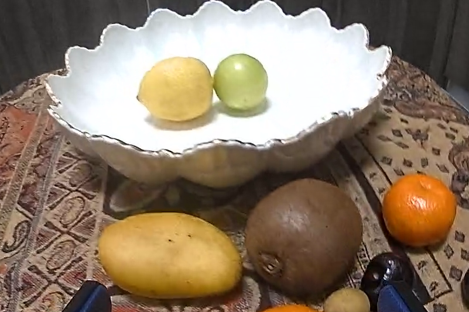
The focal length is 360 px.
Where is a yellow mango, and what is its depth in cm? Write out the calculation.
Position in the image: (152, 253)
Opposite edges: (170, 212), (170, 297)
Size in the image = 297 - 212 = 85 px
Actual size: about 4.4 cm
Depth = focal length * actual size / size in the image = 360 * 4.4 / 85 = 18.6 cm
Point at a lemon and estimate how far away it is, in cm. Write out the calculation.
Position in the image: (175, 90)
Opposite edges: (175, 56), (175, 121)
Size in the image = 121 - 56 = 65 px
Actual size: about 5.2 cm
Depth = focal length * actual size / size in the image = 360 * 5.2 / 65 = 28.8 cm
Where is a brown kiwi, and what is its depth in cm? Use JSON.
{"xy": [305, 230], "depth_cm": 16.3}
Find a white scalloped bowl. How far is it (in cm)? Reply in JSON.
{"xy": [328, 82], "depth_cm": 31.8}
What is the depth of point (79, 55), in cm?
30.2
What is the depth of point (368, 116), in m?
0.23
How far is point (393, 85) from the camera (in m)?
0.36
